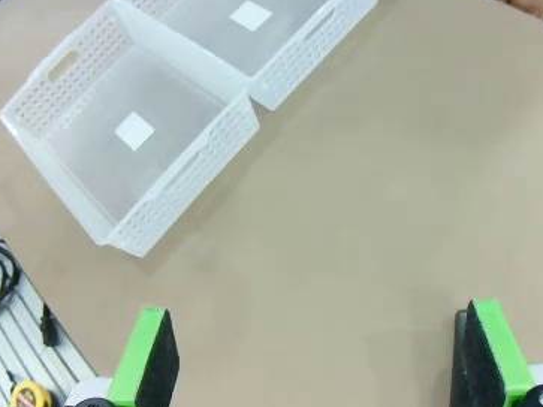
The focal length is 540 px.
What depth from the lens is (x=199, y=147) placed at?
1.709ft

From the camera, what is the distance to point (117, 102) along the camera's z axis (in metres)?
0.679

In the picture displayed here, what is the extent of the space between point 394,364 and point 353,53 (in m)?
0.341

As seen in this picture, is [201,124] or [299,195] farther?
[201,124]

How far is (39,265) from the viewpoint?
0.613 m

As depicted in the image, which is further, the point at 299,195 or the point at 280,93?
the point at 280,93

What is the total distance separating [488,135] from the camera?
49.8 cm

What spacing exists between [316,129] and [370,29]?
14.4 cm

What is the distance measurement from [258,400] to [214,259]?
0.483ft

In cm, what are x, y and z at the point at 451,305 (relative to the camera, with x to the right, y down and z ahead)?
(15.3, 9.0, 44.7)

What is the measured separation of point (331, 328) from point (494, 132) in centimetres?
24.5

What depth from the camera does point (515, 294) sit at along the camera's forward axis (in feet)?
1.415

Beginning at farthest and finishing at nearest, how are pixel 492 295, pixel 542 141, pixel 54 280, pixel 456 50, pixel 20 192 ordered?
pixel 20 192, pixel 54 280, pixel 456 50, pixel 542 141, pixel 492 295

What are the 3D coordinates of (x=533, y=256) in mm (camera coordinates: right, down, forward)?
(228, 50, 438)

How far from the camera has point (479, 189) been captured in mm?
481

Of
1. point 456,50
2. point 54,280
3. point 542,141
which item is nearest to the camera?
point 542,141

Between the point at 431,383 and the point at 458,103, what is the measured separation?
276 millimetres

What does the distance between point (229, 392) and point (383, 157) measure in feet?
0.883

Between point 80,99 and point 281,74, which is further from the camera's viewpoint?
point 80,99

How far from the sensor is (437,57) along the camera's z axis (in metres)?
0.552

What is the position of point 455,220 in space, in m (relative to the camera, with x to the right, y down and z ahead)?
(0.167, 0.017, 0.477)

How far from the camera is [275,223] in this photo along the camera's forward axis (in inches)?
21.07

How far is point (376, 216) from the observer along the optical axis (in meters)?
0.503
